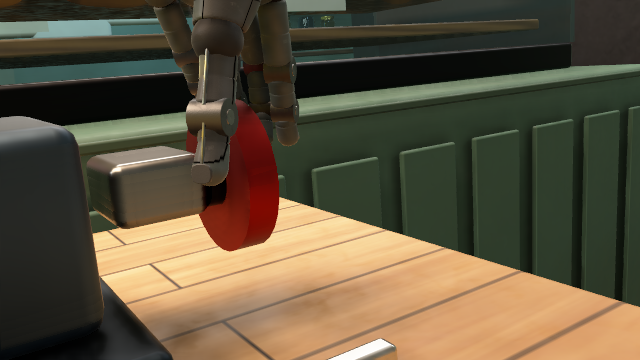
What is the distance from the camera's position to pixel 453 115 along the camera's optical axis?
1064 millimetres

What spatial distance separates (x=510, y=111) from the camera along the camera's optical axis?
1150mm

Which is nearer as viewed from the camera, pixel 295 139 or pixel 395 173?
pixel 295 139

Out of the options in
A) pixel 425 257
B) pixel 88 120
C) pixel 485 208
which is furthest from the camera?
pixel 485 208

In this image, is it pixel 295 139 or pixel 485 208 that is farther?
pixel 485 208

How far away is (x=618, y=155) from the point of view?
1.346 meters

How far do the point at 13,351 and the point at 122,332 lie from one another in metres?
0.050

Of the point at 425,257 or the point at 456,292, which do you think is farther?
the point at 425,257

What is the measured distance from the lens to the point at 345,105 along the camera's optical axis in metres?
0.938

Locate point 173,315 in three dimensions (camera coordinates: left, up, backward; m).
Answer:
(0.105, -0.097, -0.416)

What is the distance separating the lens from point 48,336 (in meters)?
0.282

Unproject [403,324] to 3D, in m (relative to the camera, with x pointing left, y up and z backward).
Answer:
(-0.054, -0.093, -0.375)

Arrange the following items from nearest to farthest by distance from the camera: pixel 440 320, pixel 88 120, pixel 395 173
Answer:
pixel 440 320 < pixel 88 120 < pixel 395 173

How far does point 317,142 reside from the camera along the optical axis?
90.5 centimetres

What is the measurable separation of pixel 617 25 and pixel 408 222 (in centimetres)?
144.1

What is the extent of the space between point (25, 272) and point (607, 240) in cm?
136.7

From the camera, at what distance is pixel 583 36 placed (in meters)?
2.094

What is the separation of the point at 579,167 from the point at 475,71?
0.326 meters

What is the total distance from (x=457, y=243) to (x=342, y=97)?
13.65 inches

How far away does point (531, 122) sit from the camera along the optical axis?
1.191m

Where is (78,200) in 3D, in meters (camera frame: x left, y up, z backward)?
(0.118, -0.010, -0.283)

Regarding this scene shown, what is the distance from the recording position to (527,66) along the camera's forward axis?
150.0cm

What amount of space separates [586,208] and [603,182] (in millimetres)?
80
